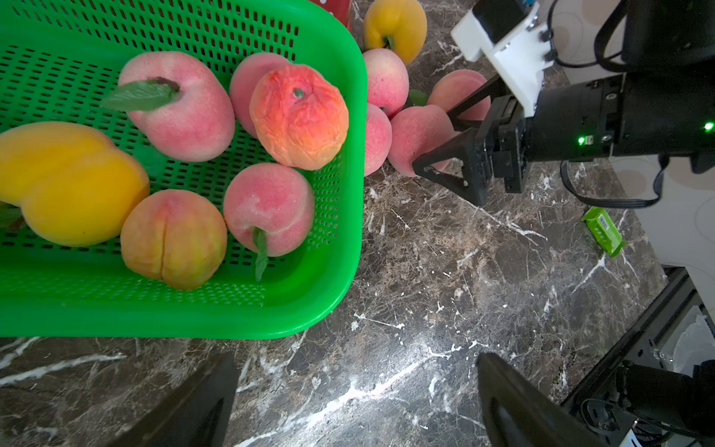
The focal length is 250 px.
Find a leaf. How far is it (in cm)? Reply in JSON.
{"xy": [140, 95], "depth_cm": 18.0}
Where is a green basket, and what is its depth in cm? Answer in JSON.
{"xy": [75, 62], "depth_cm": 24.2}
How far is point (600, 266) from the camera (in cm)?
42.9
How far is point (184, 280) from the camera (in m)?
0.184
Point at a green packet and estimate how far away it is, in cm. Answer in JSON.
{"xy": [599, 222], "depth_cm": 42.8}
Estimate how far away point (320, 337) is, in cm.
26.2
